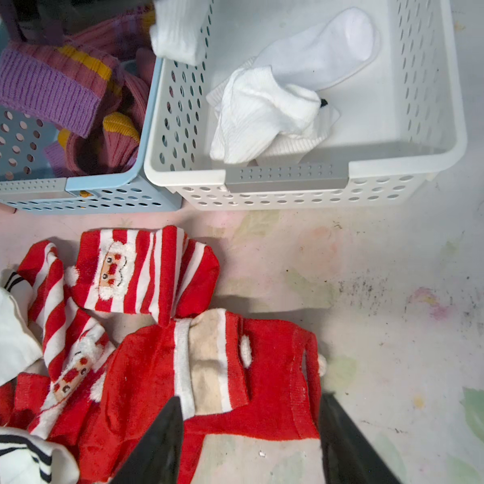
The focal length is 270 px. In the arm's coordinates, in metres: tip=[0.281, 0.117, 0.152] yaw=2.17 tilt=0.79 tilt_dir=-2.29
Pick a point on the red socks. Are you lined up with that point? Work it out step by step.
Red socks: at (271, 355)
Going straight down, the gripper lands at: (284, 368)
Error right in the image ≈ -0.011 m
Error up in the image ≈ 0.009 m
Image right, in the arm's axes = (cos(yaw), sin(yaw)) = (cos(2.17), sin(2.17)) = (-0.564, 0.826)
Image up, in the arm's axes = (-sin(yaw), cos(yaw)) = (-0.826, -0.564)
Move = error right × image right + error up × image up = -0.011 × (-0.564, 0.826) + 0.009 × (-0.826, -0.564) = (-0.001, -0.014) m
Target = tip + move = (0.281, 0.117) + (-0.001, -0.014) = (0.280, 0.103) m
Length of the move = √((-0.001)² + (-0.014)²) = 0.014 m
Lined up (within 0.02 m)? 0.014 < 0.02, so yes
